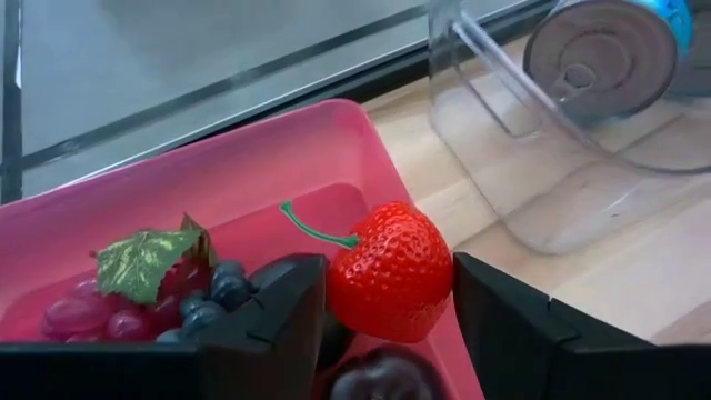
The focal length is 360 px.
Between the green leaf at (141, 259) and the red strawberry at (391, 270), the distance is 137 millimeters.
Measured point to point, the spot at pixel (664, 266) and the spot at pixel (652, 293) are 21 millimeters apart.
Seen from the camera, of the green leaf at (141, 259) and the red strawberry at (391, 270) the further one is the green leaf.
Of the spot at pixel (348, 88) and the spot at pixel (548, 107), the one nearer the lens is the spot at pixel (548, 107).
Along the depth axis, the spot at pixel (438, 191) lies beyond the spot at pixel (520, 83) by 95 millimeters.
In the depth comparison of the spot at pixel (652, 293) and the spot at pixel (668, 143), the closer one is the spot at pixel (652, 293).
The direct distance between the spot at pixel (348, 88) and the spot at pixel (548, 107) works out to 163 millimeters.
